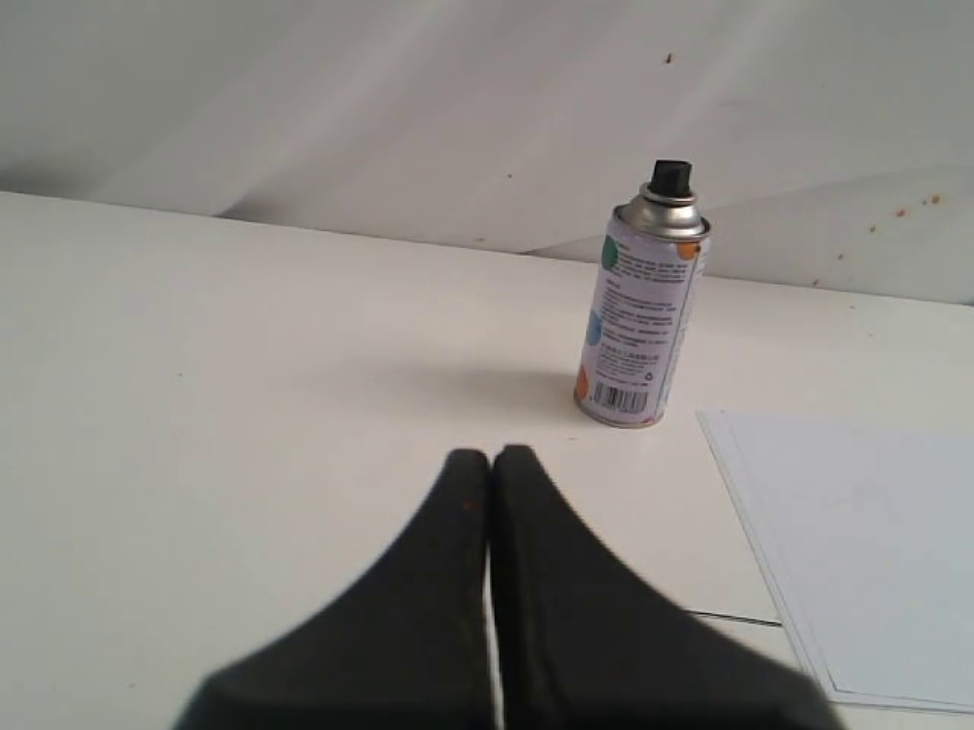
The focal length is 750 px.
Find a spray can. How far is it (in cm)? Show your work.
Pixel: (639, 321)
Edges: (610, 425), (677, 160)
Size in pixels = √((677 - 610)² + (425 - 160)²) = 273 px
Actual size ≈ 16.9 cm
Depth = focal length × actual size / size in pixels = 750 × 16.9 / 273 = 46.4 cm
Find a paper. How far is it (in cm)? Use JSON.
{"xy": [869, 546], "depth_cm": 40.5}
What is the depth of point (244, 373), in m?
0.492
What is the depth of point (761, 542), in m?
0.399
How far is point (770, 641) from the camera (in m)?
0.344
